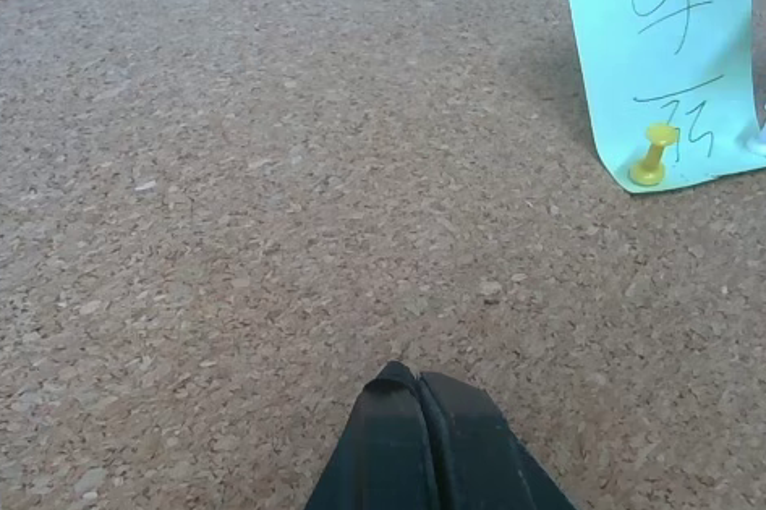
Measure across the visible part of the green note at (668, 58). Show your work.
True size ≈ 4.3 cm
Endpoints: (582, 74), (751, 43)
Apparent size = √((751 − 582)² + (74 − 43)²) = 172 px
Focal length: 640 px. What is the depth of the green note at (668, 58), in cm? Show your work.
Depth = focal length × true size ÷ apparent size = 640 × 4.3 ÷ 172 = 16.0 cm
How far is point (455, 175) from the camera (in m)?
0.145
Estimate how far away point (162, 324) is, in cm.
11.3
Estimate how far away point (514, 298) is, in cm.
12.2
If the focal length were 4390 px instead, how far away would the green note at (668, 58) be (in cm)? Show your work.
Depth = focal length × true size ÷ apparent size = 4390 × 4.3 ÷ 172 = 109.8 cm
